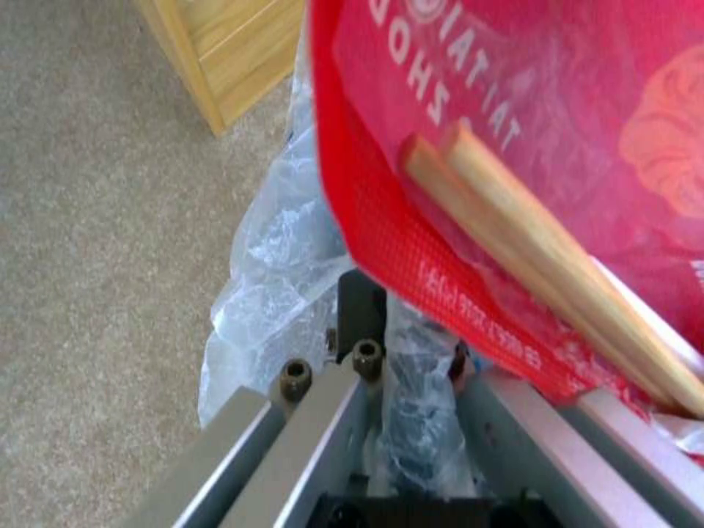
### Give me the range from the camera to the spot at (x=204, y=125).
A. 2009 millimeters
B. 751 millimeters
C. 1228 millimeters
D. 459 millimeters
D.

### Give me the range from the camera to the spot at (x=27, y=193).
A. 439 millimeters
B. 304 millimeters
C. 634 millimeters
A.

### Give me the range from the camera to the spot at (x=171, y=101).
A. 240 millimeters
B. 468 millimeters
B.

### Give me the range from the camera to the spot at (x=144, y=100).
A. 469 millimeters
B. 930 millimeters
A.

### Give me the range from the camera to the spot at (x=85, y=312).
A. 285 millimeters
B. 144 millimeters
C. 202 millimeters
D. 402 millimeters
D.

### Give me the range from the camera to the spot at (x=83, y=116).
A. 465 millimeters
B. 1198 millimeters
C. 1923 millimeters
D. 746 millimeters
A.

